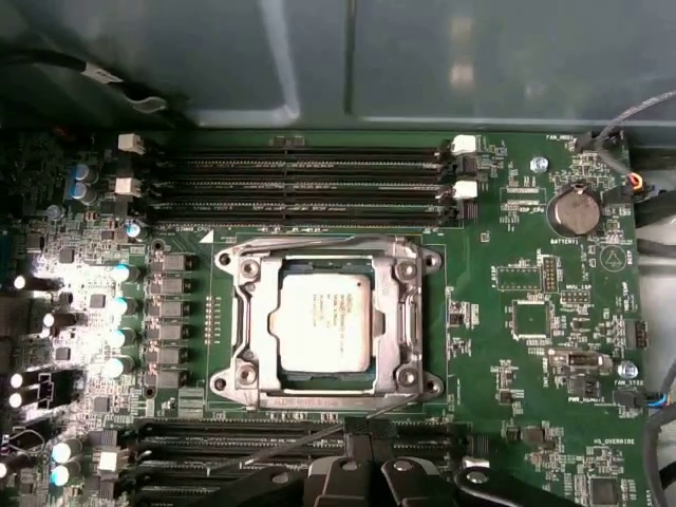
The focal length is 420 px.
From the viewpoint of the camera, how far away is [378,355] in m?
0.18

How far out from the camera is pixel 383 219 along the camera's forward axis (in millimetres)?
192

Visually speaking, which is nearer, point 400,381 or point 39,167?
point 400,381

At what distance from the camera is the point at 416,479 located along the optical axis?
0.331ft

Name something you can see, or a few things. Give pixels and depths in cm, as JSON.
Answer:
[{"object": "cpu cover", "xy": [329, 257], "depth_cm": 18.8}, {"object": "green board", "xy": [528, 318], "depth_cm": 18.8}]

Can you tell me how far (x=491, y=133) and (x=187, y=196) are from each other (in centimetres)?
14.7

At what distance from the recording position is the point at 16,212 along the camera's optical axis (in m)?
0.20

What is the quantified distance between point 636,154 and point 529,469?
0.17 meters

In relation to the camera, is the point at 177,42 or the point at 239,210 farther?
the point at 239,210

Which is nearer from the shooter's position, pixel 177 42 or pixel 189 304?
pixel 177 42

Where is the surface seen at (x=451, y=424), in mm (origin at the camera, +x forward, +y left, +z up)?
(182, -50, -72)

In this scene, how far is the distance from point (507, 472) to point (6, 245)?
0.819 feet

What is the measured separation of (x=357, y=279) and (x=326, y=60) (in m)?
0.09

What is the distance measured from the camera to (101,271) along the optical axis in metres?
0.19

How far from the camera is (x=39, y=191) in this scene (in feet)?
0.65

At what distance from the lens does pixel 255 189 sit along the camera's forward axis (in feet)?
0.64

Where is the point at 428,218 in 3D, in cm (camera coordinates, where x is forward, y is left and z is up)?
(19.1, -4.1, 1.9)

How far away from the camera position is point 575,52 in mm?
141
